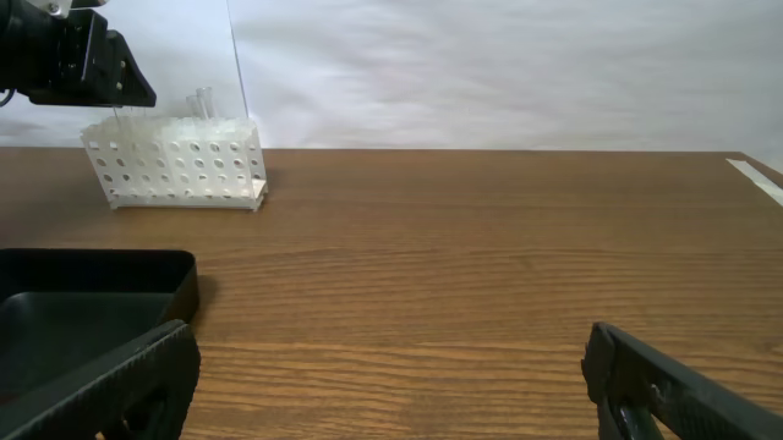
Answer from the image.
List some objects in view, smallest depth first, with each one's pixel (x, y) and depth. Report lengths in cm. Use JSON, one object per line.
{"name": "black plastic bin", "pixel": [61, 311], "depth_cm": 33.1}
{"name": "white test tube rack", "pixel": [136, 161], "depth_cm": 44.6}
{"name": "clear glass test tube", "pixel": [204, 94], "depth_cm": 56.2}

